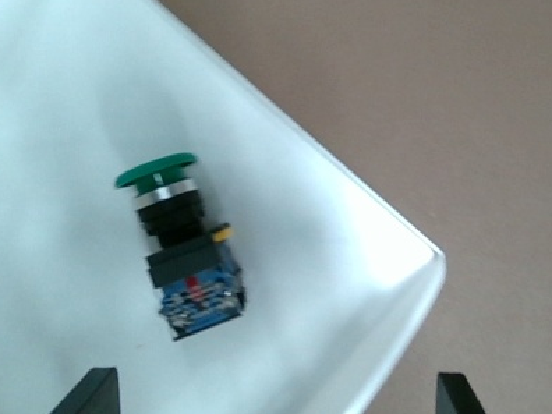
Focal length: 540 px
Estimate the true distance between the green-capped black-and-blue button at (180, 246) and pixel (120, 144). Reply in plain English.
Between the green-capped black-and-blue button at (180, 246) and pixel (120, 144), the distance is 66 millimeters.
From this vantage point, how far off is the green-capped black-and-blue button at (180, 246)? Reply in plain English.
The distance from the camera to the green-capped black-and-blue button at (180, 246) is 244 millimeters.
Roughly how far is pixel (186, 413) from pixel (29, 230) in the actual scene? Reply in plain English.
The 3D distance between pixel (186, 413) and pixel (29, 230) comes to 119 millimeters.
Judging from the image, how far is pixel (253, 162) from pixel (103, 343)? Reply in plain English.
From pixel (253, 162) to pixel (103, 343) it is 116 millimeters.
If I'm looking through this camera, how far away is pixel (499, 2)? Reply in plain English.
The camera is separated from pixel (499, 2) by 318 millimeters.
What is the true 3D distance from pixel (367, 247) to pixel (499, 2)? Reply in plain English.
The segment joining pixel (367, 247) and pixel (499, 2) has a length of 182 millimeters.
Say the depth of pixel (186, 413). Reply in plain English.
The range from the camera to pixel (186, 413) is 272 millimeters.
